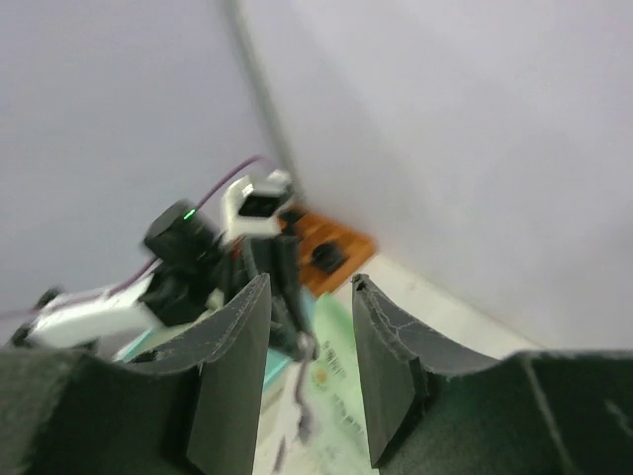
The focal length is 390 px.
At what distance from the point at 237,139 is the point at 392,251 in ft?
1.71

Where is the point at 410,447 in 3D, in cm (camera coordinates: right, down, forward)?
(1.7, 3.8, 7.0)

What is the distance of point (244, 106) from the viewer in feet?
3.42

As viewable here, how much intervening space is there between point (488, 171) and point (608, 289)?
0.24m

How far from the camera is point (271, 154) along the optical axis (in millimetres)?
1149

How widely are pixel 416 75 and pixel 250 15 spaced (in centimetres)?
50.2

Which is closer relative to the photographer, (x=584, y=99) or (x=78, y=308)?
(x=584, y=99)

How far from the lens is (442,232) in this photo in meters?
0.78

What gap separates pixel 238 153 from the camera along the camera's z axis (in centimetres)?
108.4

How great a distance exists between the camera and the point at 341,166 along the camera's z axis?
0.96m

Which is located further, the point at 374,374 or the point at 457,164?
the point at 457,164

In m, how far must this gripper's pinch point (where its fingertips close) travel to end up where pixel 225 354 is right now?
0.08

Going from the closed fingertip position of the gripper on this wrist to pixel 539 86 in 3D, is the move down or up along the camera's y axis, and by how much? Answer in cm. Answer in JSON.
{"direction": "up", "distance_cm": 20.4}

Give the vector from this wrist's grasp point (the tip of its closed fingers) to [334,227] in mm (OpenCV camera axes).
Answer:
(55, -51, 977)

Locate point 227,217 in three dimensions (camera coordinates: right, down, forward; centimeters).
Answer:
(-8.8, -2.1, 38.4)

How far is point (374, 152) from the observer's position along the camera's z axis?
2.681 ft

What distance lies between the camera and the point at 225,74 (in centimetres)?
97.7

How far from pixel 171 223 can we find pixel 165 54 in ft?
2.13

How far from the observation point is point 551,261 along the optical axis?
1.984 ft

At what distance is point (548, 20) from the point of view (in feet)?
1.39

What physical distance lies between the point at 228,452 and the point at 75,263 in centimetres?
103.5

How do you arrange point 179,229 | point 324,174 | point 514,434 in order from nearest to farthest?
point 514,434 → point 179,229 → point 324,174

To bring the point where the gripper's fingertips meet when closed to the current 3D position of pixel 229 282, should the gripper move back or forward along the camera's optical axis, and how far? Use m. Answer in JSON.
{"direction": "forward", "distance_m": 0.226}

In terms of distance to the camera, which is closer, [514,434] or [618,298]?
[514,434]

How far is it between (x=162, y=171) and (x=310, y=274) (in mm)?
459

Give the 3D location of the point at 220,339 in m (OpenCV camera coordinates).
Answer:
(-0.021, 0.022, 0.085)

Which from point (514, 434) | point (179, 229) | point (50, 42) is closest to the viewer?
point (514, 434)
